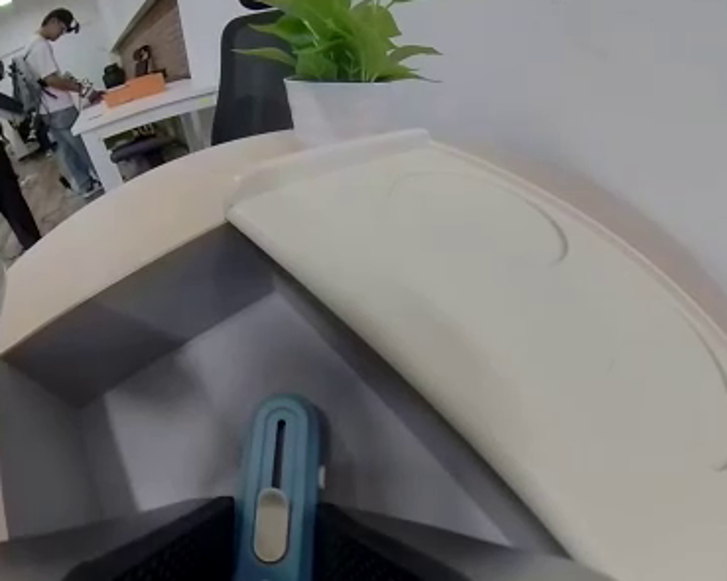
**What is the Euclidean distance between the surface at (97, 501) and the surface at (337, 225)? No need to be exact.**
18 centimeters

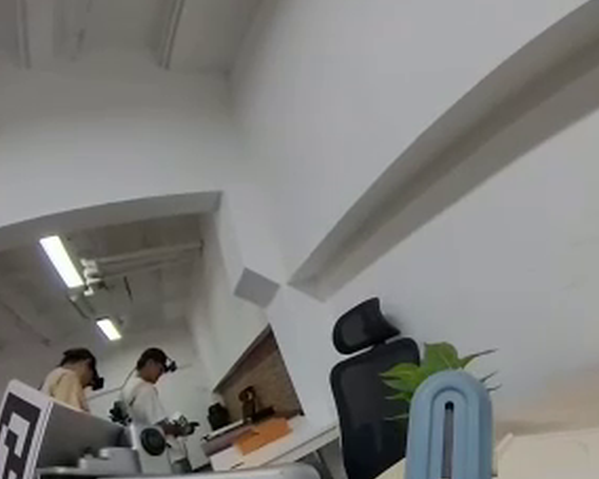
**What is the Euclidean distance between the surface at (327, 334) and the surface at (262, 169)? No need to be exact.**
100 centimeters

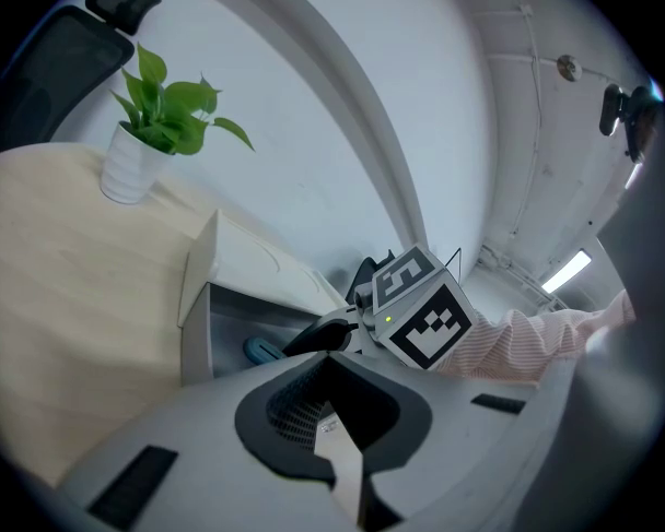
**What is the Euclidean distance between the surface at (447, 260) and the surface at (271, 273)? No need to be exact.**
228 centimeters

